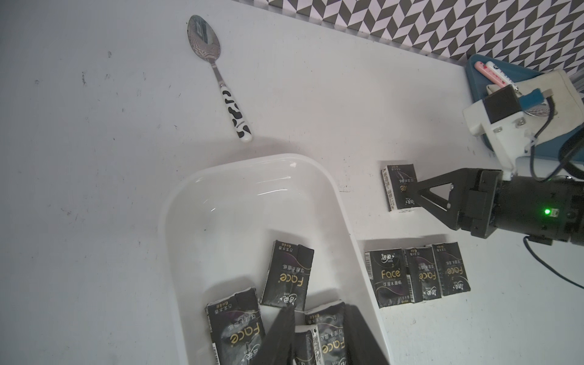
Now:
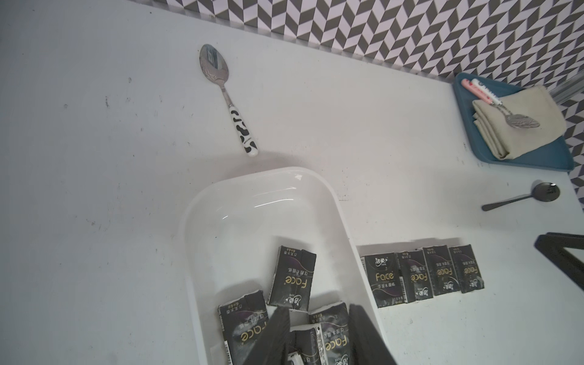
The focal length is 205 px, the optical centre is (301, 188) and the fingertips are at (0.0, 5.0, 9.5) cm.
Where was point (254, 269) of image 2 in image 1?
[248, 264]
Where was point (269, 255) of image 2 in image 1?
[263, 250]
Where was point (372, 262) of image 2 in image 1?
[377, 259]
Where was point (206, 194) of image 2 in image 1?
[189, 183]
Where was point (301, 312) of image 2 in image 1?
[297, 312]
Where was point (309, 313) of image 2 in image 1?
[306, 313]
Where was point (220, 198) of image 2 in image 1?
[208, 188]
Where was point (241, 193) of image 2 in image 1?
[231, 182]
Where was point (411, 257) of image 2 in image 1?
[420, 254]
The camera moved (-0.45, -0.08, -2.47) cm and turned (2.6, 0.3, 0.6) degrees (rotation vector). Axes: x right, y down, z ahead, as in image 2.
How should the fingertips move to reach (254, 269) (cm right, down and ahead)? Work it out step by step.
Same point in image 1: (248, 264)
Lens distortion: small
Without the rotation = (248, 264) rotated by (-2.6, -0.3, -0.6) degrees = (247, 275)
Disparity in x = 247 - 254 = -7 px, too small to triangulate
Depth ≈ 25.6 cm
Right of the camera ≈ -5.9 cm
Down from the camera ≈ 9.4 cm
From the fingertips = (right, down, depth) - fingertips = (-5.9, 9.4, 25.6) - (0.0, 5.0, 9.5) = (-5.9, 4.4, 16.1) cm
If I closed now, would that point be between the fingertips? no
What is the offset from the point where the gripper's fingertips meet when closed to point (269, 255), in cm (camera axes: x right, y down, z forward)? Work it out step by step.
Same point in image 1: (263, 250)
Lens distortion: small
Without the rotation = (263, 250) rotated by (-2.6, -0.3, -0.6) degrees = (262, 261)
Disparity in x = 262 - 269 = -7 px, too small to triangulate
Depth ≈ 26.5 cm
Right of the camera ≈ -4.2 cm
Down from the camera ≈ 8.1 cm
From the fingertips = (right, down, depth) - fingertips = (-4.2, 8.1, 26.5) - (0.0, 5.0, 9.5) = (-4.2, 3.1, 17.0) cm
If I closed now, would that point be between the fingertips? no
